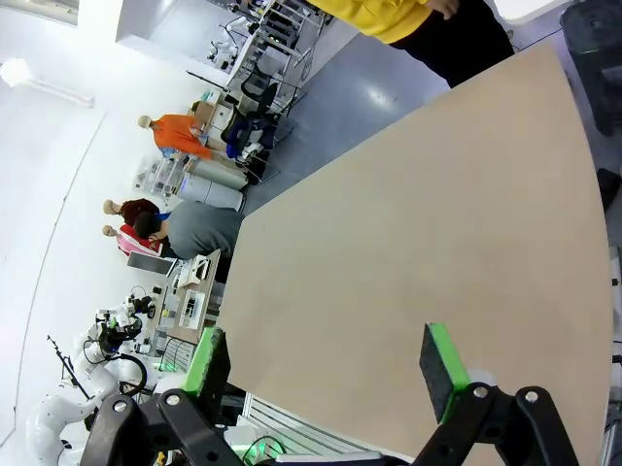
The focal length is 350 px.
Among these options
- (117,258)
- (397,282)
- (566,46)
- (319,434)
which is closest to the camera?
(397,282)

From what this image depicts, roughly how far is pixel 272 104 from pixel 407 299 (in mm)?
4284

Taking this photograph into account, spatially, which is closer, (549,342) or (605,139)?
(549,342)

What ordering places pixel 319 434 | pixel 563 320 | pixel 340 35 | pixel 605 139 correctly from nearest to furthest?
pixel 563 320 → pixel 319 434 → pixel 605 139 → pixel 340 35

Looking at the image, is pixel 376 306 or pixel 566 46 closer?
pixel 376 306

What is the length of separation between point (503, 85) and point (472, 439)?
0.549 metres

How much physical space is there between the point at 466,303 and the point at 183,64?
4545 millimetres

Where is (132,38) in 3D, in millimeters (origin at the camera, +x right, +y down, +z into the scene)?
(-2240, -2519, 3477)

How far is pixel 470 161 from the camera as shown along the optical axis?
19.08 inches

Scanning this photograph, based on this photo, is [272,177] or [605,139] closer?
[605,139]

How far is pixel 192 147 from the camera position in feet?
12.521

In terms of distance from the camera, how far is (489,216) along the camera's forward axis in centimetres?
42.9

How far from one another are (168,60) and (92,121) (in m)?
1.426

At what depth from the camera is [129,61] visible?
12.072ft

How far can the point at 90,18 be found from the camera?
2899 mm

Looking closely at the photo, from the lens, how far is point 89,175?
13.166ft

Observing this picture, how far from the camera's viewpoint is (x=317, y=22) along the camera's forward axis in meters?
4.467

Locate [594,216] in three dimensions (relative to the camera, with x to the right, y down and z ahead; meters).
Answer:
(0.309, -0.025, 0.297)

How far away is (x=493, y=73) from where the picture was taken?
485 mm

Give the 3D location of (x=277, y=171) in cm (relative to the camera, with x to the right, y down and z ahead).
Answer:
(-38.7, -76.6, 386.0)

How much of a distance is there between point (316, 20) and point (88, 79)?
3.335 metres

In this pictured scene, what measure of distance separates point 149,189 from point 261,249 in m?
4.061

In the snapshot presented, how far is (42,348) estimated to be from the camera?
339.4cm
